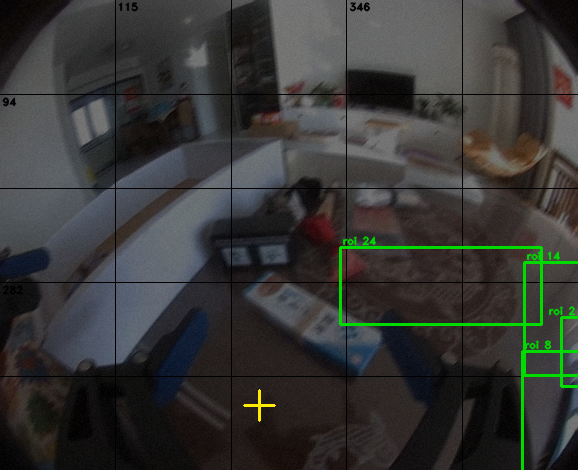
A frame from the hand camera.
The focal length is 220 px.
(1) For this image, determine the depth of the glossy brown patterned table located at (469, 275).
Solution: 23.0 centimeters
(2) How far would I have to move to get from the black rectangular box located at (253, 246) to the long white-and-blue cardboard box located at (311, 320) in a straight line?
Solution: 10.9 centimeters
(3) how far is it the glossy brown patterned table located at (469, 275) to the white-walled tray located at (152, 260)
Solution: 39.5 centimeters
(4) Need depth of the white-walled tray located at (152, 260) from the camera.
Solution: 20.8 centimeters
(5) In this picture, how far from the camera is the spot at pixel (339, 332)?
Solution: 17.7 centimeters
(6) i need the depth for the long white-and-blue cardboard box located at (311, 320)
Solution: 19.0 centimeters
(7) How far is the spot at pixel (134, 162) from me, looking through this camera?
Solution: 344.5 centimeters
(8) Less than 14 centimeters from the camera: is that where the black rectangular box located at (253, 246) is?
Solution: no
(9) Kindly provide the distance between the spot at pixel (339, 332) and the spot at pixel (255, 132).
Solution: 317.7 centimeters
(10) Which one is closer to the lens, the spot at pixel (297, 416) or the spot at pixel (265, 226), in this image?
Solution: the spot at pixel (297, 416)
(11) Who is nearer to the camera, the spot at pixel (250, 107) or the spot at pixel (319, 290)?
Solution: the spot at pixel (319, 290)
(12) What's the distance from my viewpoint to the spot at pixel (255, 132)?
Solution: 280.5 centimeters
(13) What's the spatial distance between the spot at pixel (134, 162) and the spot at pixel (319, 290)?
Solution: 490.5 centimeters
